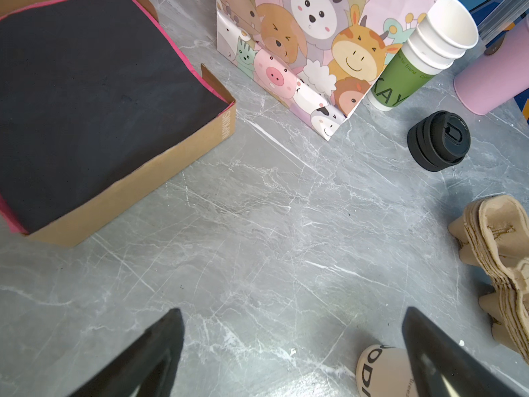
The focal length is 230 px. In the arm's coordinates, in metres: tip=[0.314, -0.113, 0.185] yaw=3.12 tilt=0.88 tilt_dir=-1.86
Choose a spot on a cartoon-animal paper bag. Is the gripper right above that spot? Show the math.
Cartoon-animal paper bag: pixel (314, 47)
Going straight down, the gripper lands at: (246, 299)
Gap right in the picture ≈ 0.041 m
Gap up in the picture ≈ 0.237 m
Picture right, in the arm's axes = (cos(yaw), sin(yaw)) = (cos(3.12), sin(3.12)) = (-1.000, 0.022)
Picture up, in the arm's axes = (-sin(yaw), cos(yaw)) = (-0.022, -1.000)
Move = gap right × picture right + gap up × picture up = 0.041 × (-1.000, 0.022) + 0.237 × (-0.022, -1.000) = (-0.046, -0.236) m
Goal = tip + move = (0.314, -0.113) + (-0.046, -0.236) = (0.268, -0.349) m
Distance to move = √((-0.046)² + (-0.236)²) = 0.240 m
Lined up (within 0.02 m)? 0.240 ≥ 0.02, so no
